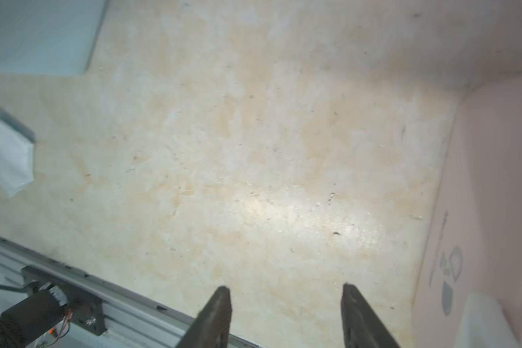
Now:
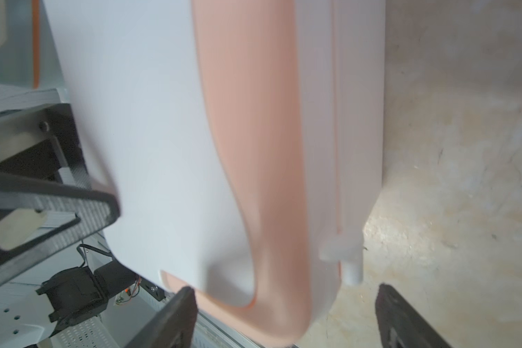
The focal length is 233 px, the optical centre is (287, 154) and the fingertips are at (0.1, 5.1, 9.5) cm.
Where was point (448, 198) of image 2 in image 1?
[412, 173]
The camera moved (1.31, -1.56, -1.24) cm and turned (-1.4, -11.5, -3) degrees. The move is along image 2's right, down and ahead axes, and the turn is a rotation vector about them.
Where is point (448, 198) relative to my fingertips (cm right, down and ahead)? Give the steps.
In image 1: (412, 173)
Lens distortion: small
Corrected for the turn = (412, 173) rotated by (1.4, 11.5, 3) degrees = (479, 178)
Shift in x = 479 - 448 = 31 px
Pixels from centre = 479 - 287 = 192 px
Depth = (focal length * move right - pixels from centre * move ahead) / shift = (233 * 1.31 - 192 * (-1.24)) / 31 = (305.23 - (-238.08)) / 31 = 543.31 / 31 = 17.5 cm
Right of the camera ≈ 12.1 cm
Down from the camera ≈ 3.1 cm
Offset = (right, down, depth) - fingertips = (12.1, 3.1, 17.5) - (0.1, 5.1, 9.5) = (12.0, -2.0, 8.0) cm
Between the fingers? no
